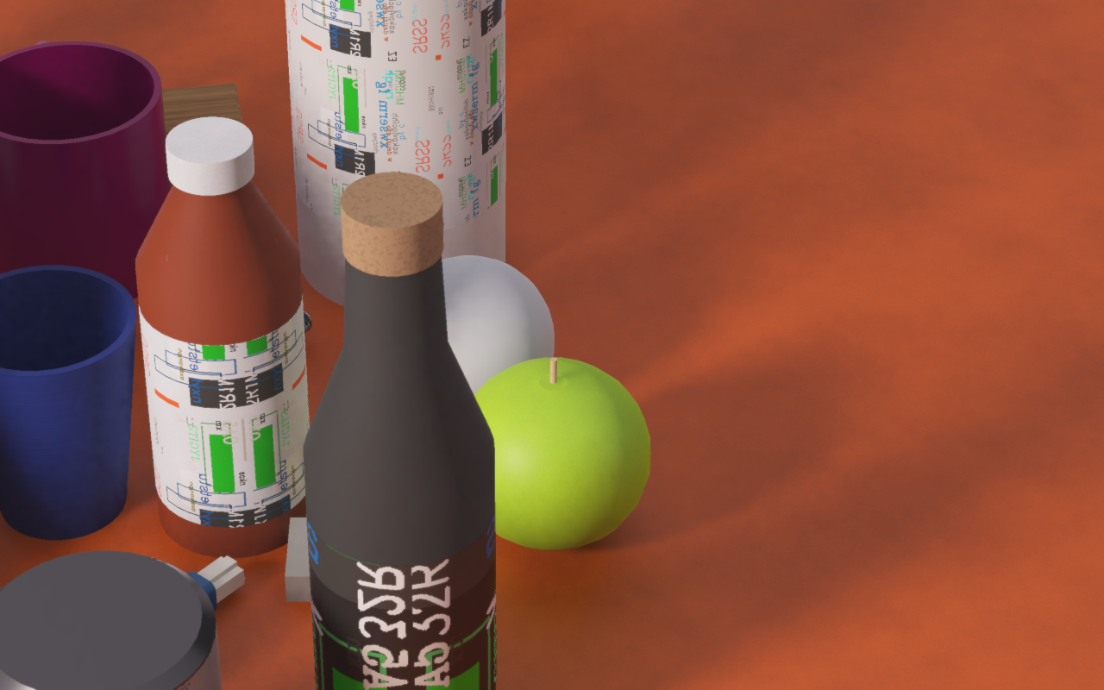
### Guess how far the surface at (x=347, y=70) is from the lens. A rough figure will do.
112 cm

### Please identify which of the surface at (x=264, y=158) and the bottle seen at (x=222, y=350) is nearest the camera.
the bottle seen at (x=222, y=350)

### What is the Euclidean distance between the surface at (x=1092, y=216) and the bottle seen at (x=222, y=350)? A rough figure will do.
43 cm

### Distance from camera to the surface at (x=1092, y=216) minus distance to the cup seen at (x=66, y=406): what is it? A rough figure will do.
23 cm

